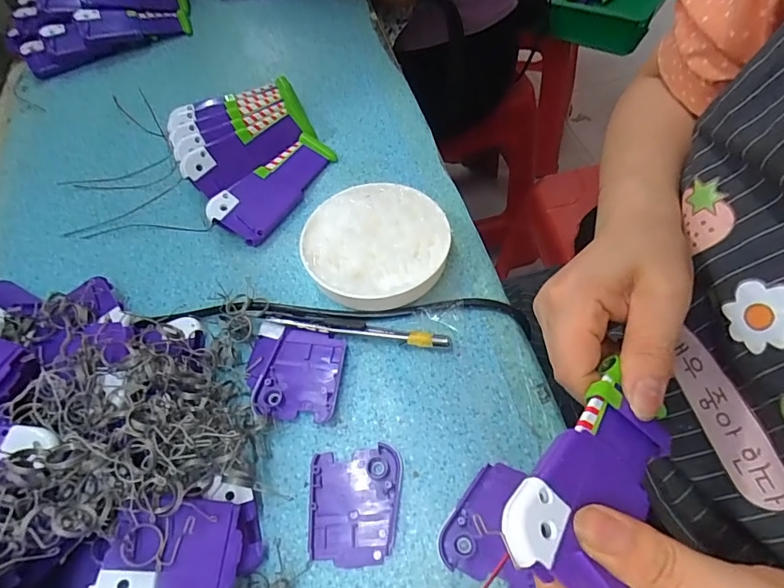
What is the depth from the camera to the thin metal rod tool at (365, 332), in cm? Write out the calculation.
Edges: (268, 318), (451, 343)
Real span across the line of sight ~ 12.7 cm
Span in pixels = sqrt((451 - 268)**2 + (343 - 318)**2) = 185 px
Focal length ~ 460 px
Distance = focal length * real span / span in pixels = 460 * 12.7 / 185 = 31.6 cm
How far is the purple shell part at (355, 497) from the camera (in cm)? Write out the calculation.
Edges: (359, 450), (359, 567)
Real span across the line of sight ~ 6.8 cm
Span in pixels = 567 - 450 = 117 px
Distance = focal length * real span / span in pixels = 460 * 6.8 / 117 = 26.7 cm
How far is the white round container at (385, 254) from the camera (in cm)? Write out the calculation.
Edges: (299, 246), (451, 246)
Real span across the line of sight ~ 11.4 cm
Span in pixels = 451 - 299 = 152 px
Distance = focal length * real span / span in pixels = 460 * 11.4 / 152 = 34.5 cm
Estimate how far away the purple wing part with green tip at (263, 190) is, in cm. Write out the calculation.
Edges: (314, 138), (227, 230)
Real span across the line of sight ~ 11.0 cm
Span in pixels = sqrt((314 - 227)**2 + (230 - 138)**2) = 127 px
Distance = focal length * real span / span in pixels = 460 * 11.0 / 127 = 39.8 cm
